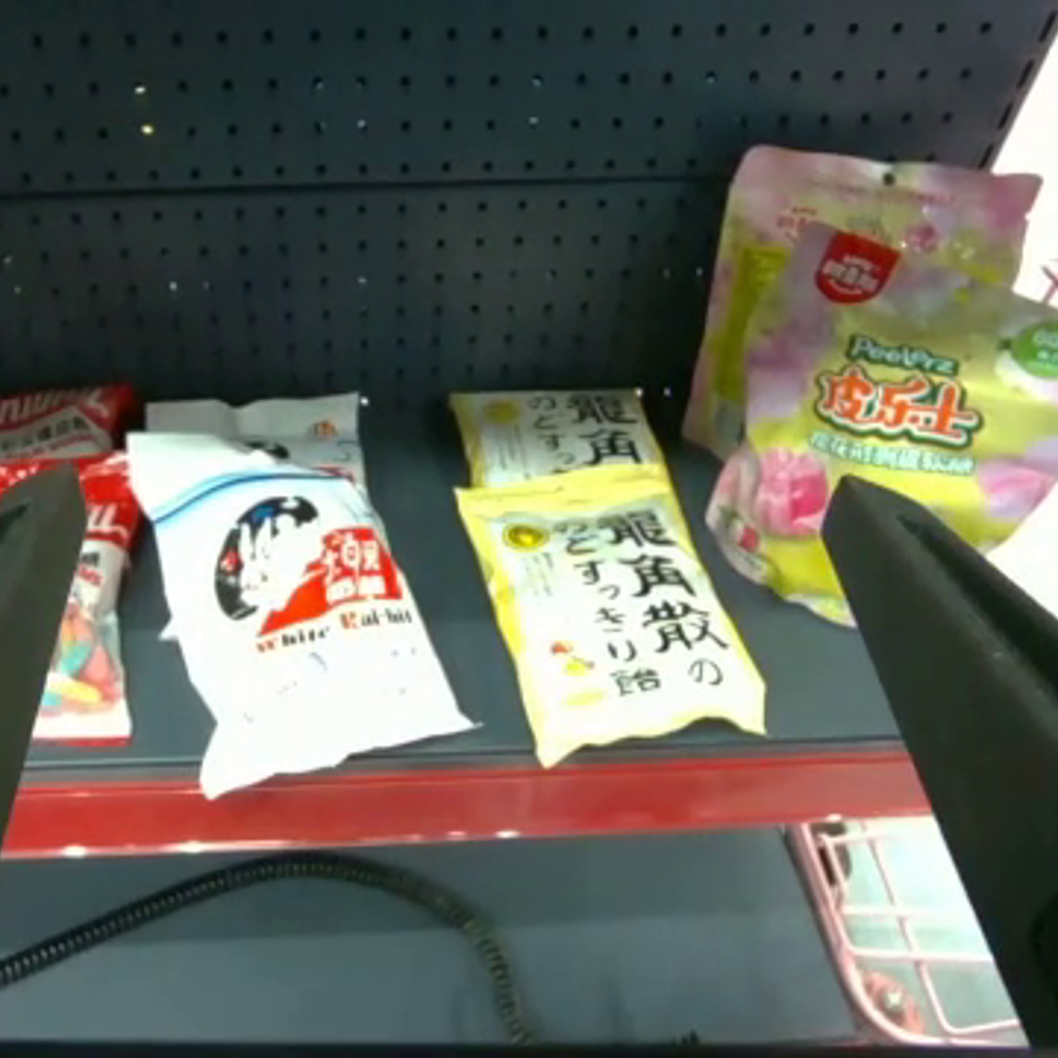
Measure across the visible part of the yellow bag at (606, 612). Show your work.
Real span ≈ 11.6 cm
Edges: (509, 644), (708, 581)
Span in the image = sqrt((708 - 509)^2 + (644 - 581)^2) = 209 px
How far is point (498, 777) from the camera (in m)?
0.46
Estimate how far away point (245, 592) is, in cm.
48.1
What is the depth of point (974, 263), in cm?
52.8
